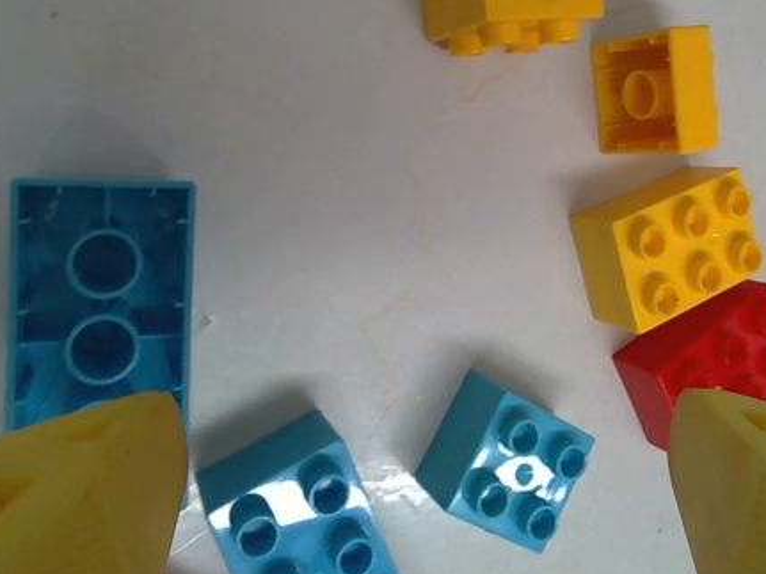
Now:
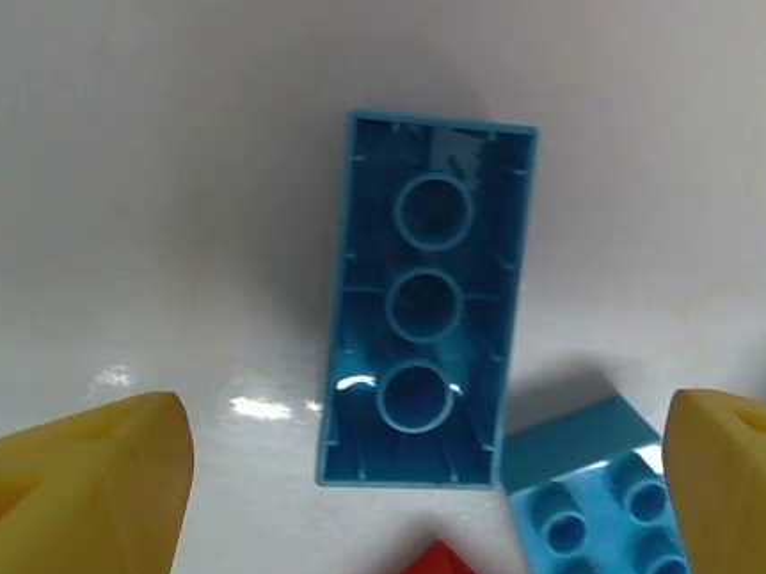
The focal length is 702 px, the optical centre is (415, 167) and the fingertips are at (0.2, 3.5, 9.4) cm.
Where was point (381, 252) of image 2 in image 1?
[57, 305]
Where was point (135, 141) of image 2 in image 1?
out of view
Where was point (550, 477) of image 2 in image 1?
[246, 490]
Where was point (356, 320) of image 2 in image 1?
[43, 371]
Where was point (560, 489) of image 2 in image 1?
[256, 499]
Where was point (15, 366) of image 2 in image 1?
out of view
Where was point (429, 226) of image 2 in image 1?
[104, 277]
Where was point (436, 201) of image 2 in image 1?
[110, 254]
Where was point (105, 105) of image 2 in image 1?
out of view
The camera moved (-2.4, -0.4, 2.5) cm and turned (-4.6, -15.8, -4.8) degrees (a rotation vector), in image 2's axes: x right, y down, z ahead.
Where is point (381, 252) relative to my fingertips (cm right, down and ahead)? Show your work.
Same point in image 1: (57, 305)
Lens distortion: small
With the camera's turn undone = (57, 305) rotated by (4.6, 15.8, 4.8) degrees = (271, 217)
Parallax in x = 271 − 381 = -110 px
Pixels from centre = 271 − 415 = -144 px
Depth = (focal length × move right − pixels from centre × move ahead) / parallax = (702 × (-2.4) − (-144) × 2.5) / (-110) = (-1684.8 − (-360)) / (-110) = -1324.8 / (-110) = 12.0 cm
Right of the camera = (x − centre x) × depth / focal length = (381 − 415) × 12.0 / 702 = -0.6 cm
Down from the camera = (y − centre y) × depth / focal length = (252 − 167) × 12.0 / 702 = 1.5 cm
Offset = (right, down, depth) − fingertips = (-0.6, 1.5, 12.0) − (0.2, 3.5, 9.4) = (-0.8, -2.0, 2.6) cm
If I closed now, would that point be between the fingertips? no
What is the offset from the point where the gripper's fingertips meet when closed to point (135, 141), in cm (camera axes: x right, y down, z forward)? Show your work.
Same point in image 1: out of view, so can't triangulate
Estimated depth ≈ 13.0 cm
Right of the camera = (x − centre x) × depth / focal length = (135 − 415) × 13.0 / 702 = -5.2 cm
Down from the camera = (y − centre y) × depth / focal length = (141 − 167) × 13.0 / 702 = -0.5 cm
Offset = (right, down, depth) − fingertips = (-5.2, -0.5, 13.0) − (0.2, 3.5, 9.4) = (-5.4, -4.0, 3.6) cm
If I closed now, would that point be between the fingertips? no
